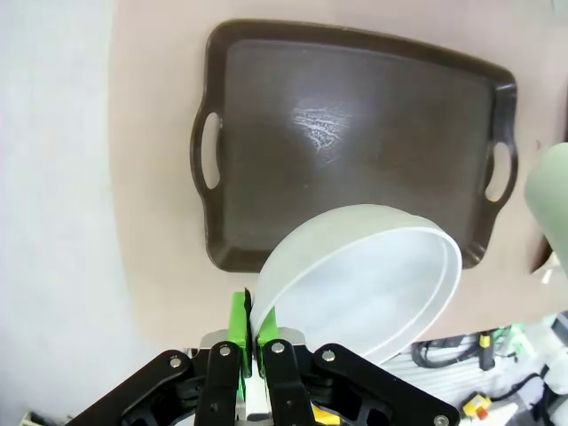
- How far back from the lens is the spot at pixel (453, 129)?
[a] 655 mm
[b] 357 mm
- b
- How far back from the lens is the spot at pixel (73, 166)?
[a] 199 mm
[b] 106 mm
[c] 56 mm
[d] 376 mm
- d
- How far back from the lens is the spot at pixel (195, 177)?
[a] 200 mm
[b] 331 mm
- b
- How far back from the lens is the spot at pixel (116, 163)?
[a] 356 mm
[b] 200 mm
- a
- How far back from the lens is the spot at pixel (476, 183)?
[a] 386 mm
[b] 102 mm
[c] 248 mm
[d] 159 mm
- a
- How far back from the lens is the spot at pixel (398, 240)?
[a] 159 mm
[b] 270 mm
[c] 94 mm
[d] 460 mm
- a
